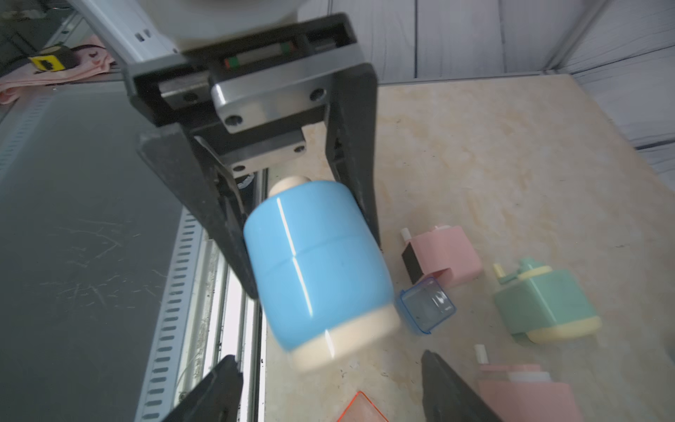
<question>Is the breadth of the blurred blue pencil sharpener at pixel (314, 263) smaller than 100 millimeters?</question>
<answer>yes</answer>
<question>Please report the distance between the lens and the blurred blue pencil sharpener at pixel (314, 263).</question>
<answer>The depth is 93 millimeters.</answer>
